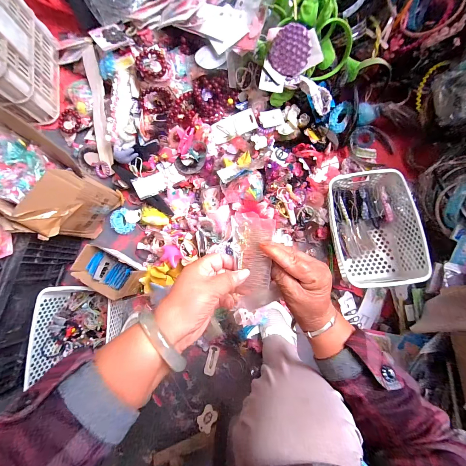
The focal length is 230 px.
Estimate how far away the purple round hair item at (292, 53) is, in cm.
55.8
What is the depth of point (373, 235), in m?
0.566
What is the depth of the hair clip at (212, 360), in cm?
62.5
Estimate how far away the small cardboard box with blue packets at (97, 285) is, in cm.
60.3
